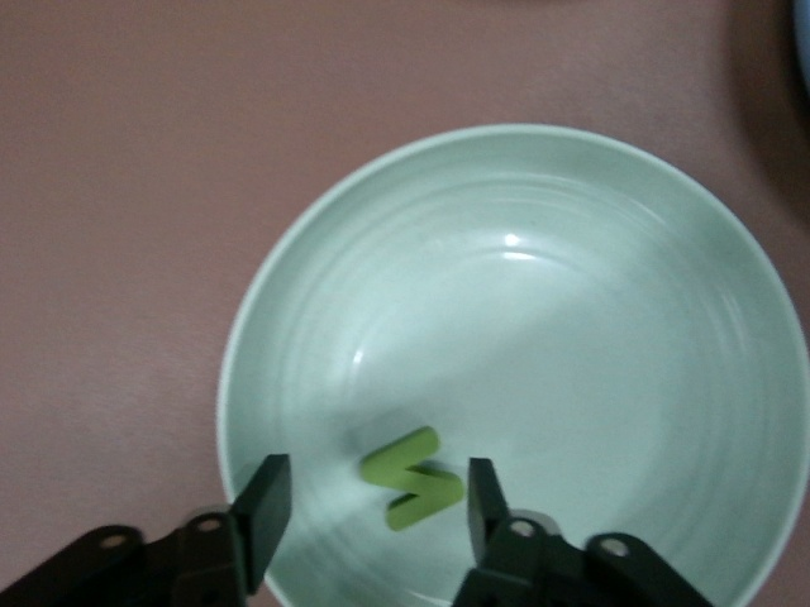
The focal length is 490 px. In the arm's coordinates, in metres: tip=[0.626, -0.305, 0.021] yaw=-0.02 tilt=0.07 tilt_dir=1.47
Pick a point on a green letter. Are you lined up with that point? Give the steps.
Green letter: at (411, 478)
Spot straight below the gripper: (380, 478)
Offset right in the picture: about 0.012 m
Offset up in the picture: about 0.000 m
Picture right, in the arm's axes = (cos(yaw), sin(yaw)) = (cos(-0.02), sin(-0.02)) = (1.000, -0.020)
Picture up, in the arm's axes = (-sin(yaw), cos(yaw)) = (0.020, 1.000)
Move = offset right * picture right + offset up * picture up = 0.012 * (1.000, -0.020) + 0.000 * (0.020, 1.000) = (0.012, 0.000) m
New position = tip + move = (0.626, -0.305) + (0.012, 0.000) = (0.638, -0.305) m
Length of the move = sqrt(0.012^2 + 0.000^2) = 0.012 m
Lined up (within 0.02 m)? 0.012 < 0.02, so yes
